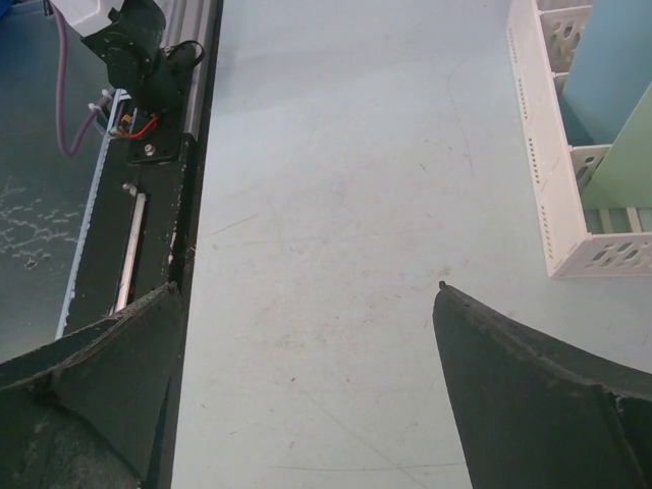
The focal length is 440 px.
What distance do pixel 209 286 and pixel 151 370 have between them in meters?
0.36

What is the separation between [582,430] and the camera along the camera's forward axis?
0.07m

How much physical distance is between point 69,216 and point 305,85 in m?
0.34

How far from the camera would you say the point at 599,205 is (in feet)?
1.39

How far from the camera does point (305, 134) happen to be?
0.53 m

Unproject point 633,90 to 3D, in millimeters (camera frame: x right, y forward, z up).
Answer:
(263, 381, 132)

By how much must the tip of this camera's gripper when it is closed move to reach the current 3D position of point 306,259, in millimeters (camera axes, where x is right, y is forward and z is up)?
(-15, 316, 1)

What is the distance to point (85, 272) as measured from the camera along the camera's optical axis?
50.2cm

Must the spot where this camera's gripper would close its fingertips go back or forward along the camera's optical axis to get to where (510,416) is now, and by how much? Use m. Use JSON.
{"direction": "back", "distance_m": 0.056}

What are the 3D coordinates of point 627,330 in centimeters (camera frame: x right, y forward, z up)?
(26.1, 38.7, -7.5)

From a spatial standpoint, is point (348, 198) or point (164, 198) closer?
point (348, 198)

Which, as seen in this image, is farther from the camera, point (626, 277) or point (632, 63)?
point (626, 277)

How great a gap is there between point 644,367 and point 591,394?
1.277 ft

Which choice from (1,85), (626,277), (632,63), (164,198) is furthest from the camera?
(1,85)

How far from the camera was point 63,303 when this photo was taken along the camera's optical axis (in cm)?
49.0

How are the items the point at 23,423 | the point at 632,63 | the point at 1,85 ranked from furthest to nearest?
the point at 1,85 → the point at 632,63 → the point at 23,423

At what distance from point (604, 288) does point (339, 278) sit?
24.4cm

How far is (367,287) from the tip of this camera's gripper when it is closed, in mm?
297

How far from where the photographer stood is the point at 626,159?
1.192ft

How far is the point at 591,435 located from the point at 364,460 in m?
0.35

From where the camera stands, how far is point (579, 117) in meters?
0.41

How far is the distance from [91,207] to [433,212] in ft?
1.36

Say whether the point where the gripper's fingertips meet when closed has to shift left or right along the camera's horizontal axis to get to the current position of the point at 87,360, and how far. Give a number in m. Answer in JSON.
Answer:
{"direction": "left", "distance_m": 0.040}

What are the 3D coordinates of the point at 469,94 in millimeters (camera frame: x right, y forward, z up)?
(166, 516, 175)

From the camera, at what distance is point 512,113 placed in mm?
496

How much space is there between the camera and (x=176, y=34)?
648 millimetres

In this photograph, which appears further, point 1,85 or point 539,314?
point 1,85
